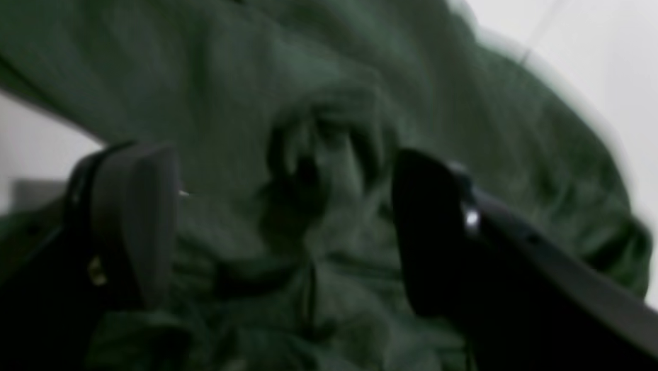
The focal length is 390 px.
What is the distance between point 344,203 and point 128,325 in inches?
4.30

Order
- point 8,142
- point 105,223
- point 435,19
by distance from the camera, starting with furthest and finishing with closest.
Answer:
1. point 435,19
2. point 8,142
3. point 105,223

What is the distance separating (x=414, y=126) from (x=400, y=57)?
43mm

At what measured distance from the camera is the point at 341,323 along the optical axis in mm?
157

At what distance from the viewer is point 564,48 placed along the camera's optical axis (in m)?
0.24

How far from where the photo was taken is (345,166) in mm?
181

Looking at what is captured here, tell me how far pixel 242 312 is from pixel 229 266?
0.02 metres

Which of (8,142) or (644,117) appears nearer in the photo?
(8,142)

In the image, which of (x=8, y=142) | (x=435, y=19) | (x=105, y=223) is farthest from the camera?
(x=435, y=19)

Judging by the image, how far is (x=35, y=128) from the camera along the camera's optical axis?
14.7 cm

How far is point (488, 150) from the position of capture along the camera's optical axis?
179 millimetres

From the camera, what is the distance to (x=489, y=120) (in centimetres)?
17.8

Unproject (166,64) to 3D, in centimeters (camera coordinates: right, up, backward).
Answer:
(-7.0, 5.1, -16.1)

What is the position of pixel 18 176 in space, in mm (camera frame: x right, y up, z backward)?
(-129, 4, -146)

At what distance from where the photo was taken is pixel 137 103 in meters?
0.16

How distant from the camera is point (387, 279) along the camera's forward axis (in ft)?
0.55

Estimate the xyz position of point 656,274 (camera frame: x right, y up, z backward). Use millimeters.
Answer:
(224, -62, -292)

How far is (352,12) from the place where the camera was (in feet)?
0.62

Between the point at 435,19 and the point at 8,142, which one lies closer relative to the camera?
the point at 8,142

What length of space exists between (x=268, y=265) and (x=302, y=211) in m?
0.03

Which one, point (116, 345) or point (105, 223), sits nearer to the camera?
point (105, 223)

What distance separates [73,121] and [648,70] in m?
0.32

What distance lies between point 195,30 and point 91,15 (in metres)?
0.04
